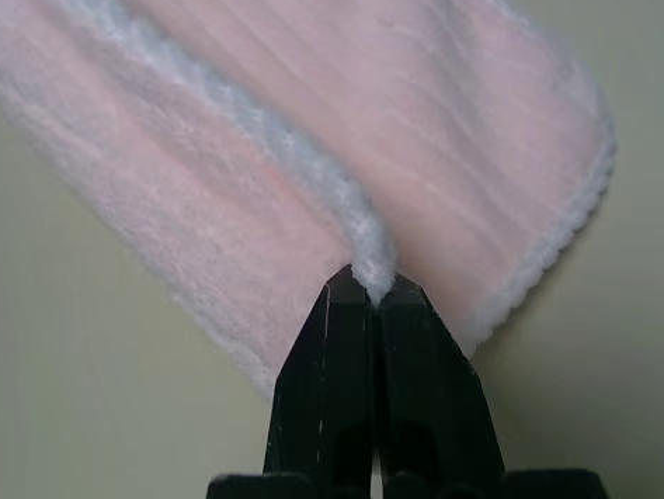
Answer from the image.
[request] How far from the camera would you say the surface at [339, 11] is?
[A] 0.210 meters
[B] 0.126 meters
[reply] A
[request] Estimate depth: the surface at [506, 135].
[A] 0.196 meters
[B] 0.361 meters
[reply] A
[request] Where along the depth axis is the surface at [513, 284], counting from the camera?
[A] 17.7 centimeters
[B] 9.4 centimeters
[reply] A
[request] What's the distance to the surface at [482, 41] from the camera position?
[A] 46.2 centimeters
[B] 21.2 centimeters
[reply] B
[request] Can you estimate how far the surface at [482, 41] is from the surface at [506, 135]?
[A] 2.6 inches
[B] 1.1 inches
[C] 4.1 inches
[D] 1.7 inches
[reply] D
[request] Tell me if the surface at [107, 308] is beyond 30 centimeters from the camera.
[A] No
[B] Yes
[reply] A
